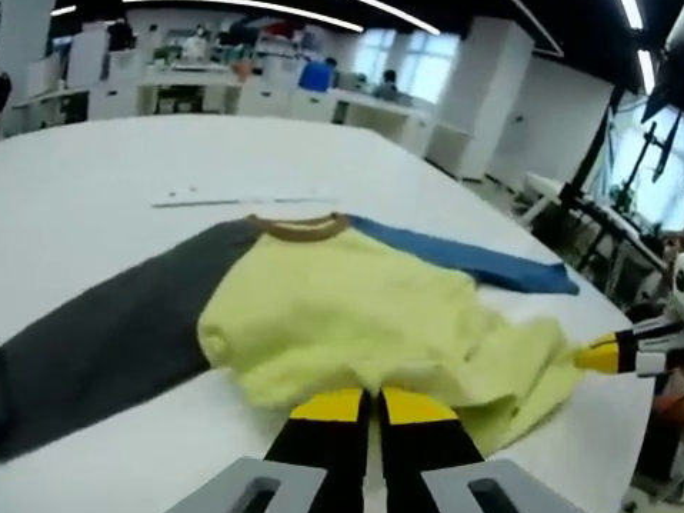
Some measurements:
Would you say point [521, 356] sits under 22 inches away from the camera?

yes

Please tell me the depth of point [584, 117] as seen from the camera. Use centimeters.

291.1 centimeters

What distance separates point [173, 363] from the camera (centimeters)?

19.0 centimeters

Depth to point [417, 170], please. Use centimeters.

78.6 centimeters

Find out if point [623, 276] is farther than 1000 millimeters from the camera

yes

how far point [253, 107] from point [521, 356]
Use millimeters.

2271 millimeters

